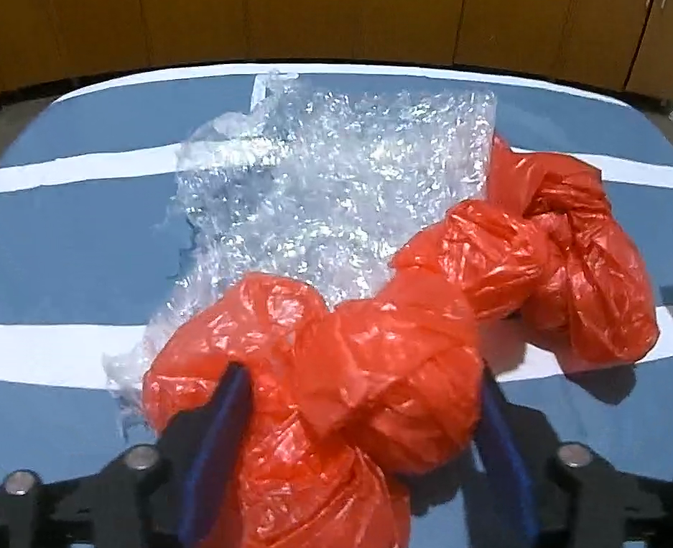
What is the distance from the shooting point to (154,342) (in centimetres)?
14.6

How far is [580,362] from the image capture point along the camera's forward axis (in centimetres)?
15.2

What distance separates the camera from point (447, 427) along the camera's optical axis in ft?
0.314

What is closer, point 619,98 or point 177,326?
point 177,326

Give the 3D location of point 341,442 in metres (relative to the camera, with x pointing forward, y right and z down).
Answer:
(0.097, 0.001, 0.039)

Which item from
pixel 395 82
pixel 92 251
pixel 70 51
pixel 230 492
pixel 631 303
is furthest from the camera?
pixel 70 51

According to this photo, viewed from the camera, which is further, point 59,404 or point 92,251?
point 92,251

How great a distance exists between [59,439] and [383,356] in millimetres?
117

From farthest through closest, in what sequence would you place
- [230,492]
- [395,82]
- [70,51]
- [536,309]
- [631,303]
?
[70,51] > [395,82] > [536,309] > [631,303] > [230,492]

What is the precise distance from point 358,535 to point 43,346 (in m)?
0.140

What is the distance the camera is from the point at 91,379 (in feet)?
0.461

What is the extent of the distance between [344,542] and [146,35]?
167.0 cm

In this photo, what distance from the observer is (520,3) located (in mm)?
1256

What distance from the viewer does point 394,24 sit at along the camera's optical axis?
4.416 feet

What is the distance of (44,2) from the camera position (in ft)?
3.690

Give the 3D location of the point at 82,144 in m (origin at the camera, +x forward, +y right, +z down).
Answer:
(0.252, -0.172, -0.085)

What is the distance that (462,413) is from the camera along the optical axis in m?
0.097

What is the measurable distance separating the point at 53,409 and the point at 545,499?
15.5 centimetres

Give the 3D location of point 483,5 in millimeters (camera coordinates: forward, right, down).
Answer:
(1273, 502, -938)

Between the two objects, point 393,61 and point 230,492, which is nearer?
point 230,492

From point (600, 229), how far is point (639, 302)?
3.2 centimetres

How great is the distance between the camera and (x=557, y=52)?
1.388 meters

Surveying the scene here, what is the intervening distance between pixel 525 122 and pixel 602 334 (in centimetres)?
20.2
